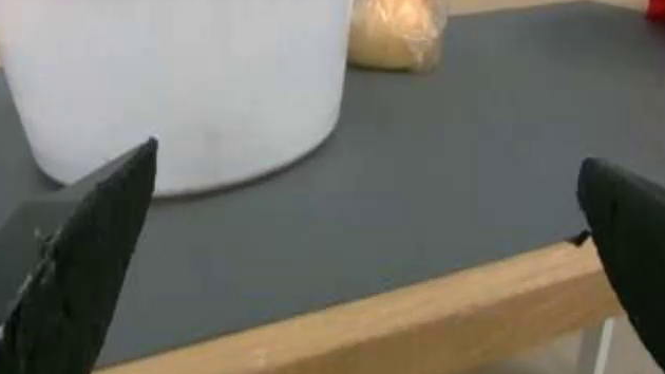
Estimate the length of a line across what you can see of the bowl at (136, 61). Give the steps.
Actual size ≈ 18.1 cm
Opposite edges: (2, 67), (345, 53)
Apparent size = √((345 − 2)² + (67 − 53)²) = 343 px
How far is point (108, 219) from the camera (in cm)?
10.1
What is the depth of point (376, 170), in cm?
29.3
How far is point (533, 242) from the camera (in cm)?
23.8
